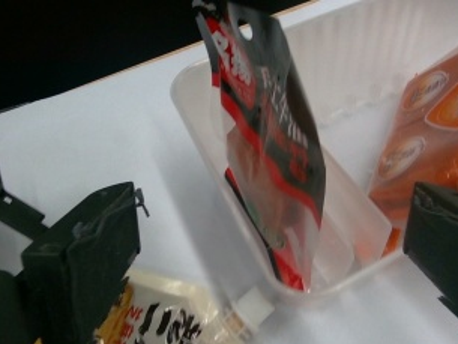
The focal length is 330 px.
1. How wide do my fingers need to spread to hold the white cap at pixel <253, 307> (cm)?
1.7 centimetres
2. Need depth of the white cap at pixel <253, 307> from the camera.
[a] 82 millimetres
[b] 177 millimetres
[b] 177 millimetres
